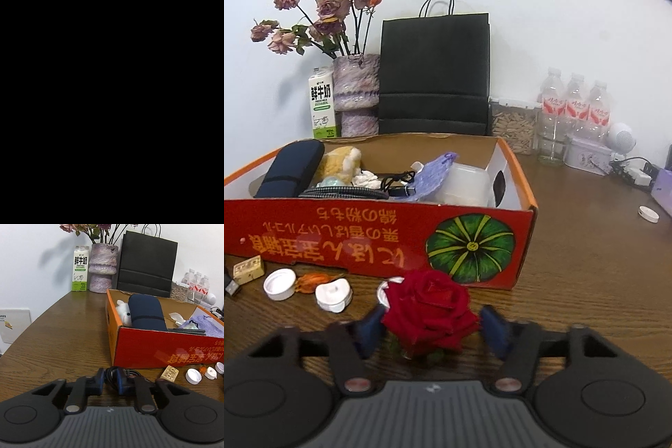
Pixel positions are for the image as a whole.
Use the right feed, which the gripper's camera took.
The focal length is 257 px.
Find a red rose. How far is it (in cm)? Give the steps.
Location: (430, 312)
Endpoints: (382, 318), (469, 305)
Size in the image = √((469 - 382)² + (318 - 305)²) = 88 px
Physical size ≈ 4.4 cm
Distance from the camera = focal length · physical size / size in the image = 257 · 4.4 / 88 = 12.9 cm
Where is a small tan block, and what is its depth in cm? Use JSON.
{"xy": [249, 271], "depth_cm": 18.8}
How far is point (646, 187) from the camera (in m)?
0.44
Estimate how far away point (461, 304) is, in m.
0.13
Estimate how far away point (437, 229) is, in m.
0.16
